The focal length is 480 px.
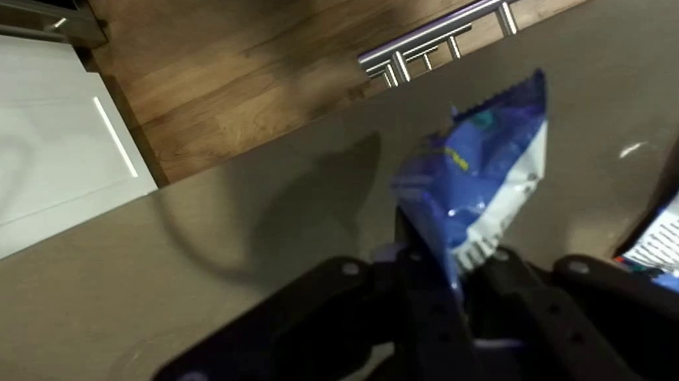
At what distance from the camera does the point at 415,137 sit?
0.695 feet

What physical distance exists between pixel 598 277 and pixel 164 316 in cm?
19.9

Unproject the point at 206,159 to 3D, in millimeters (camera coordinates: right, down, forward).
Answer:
(-375, -89, 1371)

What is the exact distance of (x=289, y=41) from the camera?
1.27 m

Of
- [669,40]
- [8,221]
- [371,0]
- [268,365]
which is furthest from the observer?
[371,0]

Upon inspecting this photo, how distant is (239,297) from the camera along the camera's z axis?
0.23m

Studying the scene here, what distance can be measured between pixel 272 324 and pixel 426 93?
138 mm

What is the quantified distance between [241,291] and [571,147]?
16.5 cm

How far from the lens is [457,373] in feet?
0.25

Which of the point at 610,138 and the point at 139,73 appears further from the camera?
the point at 139,73

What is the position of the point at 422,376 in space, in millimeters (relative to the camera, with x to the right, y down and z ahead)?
(13, 29, 76)

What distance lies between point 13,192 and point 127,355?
0.65 meters

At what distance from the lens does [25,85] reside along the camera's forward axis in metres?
0.91

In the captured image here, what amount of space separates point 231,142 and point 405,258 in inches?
50.25

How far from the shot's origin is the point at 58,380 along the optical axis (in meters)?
0.25

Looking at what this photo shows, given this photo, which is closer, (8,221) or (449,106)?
(449,106)

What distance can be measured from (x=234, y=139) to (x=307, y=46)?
32.5cm

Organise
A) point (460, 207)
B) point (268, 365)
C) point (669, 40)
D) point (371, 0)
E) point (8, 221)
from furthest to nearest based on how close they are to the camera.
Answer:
1. point (371, 0)
2. point (8, 221)
3. point (669, 40)
4. point (460, 207)
5. point (268, 365)

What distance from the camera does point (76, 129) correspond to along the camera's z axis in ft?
3.22

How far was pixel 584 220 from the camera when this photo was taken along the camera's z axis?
21.5cm

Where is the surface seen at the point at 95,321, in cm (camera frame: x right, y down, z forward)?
(-12.3, 6.6, 24.4)

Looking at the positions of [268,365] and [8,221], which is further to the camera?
[8,221]

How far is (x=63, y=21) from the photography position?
1.04 m
